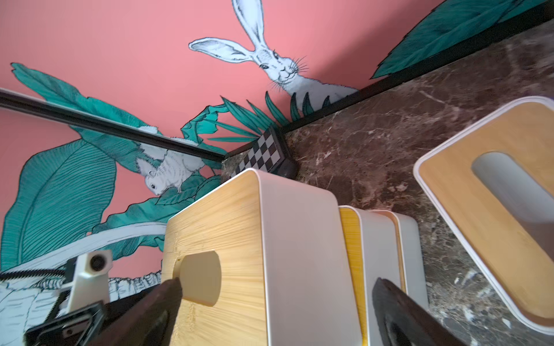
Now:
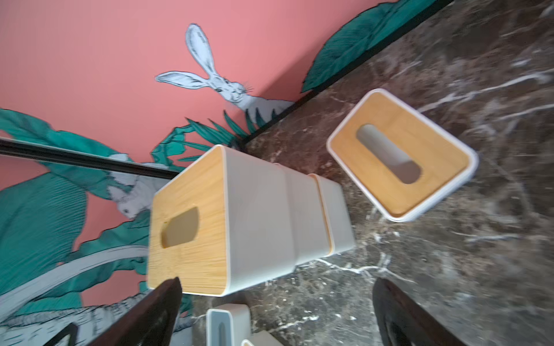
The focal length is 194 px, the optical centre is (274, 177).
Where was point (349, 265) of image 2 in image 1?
hidden
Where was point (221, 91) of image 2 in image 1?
[267, 68]
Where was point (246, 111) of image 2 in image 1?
[293, 95]
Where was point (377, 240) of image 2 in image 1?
[468, 319]
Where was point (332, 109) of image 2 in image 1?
[420, 111]
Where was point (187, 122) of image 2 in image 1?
[222, 101]
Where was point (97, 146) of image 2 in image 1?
[127, 116]
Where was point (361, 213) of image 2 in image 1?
[445, 271]
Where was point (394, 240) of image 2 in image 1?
[501, 330]
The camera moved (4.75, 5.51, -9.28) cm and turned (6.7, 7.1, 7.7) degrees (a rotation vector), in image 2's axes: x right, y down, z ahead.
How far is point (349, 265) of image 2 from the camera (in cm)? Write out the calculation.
Same point in image 1: hidden, so can't triangulate
Estimated depth ≈ 36.6 cm
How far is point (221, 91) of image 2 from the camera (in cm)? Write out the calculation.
Same point in image 1: (267, 68)
Lens distortion: small, but non-square pixels can throw off triangulation
Estimated depth ≈ 48.0 cm
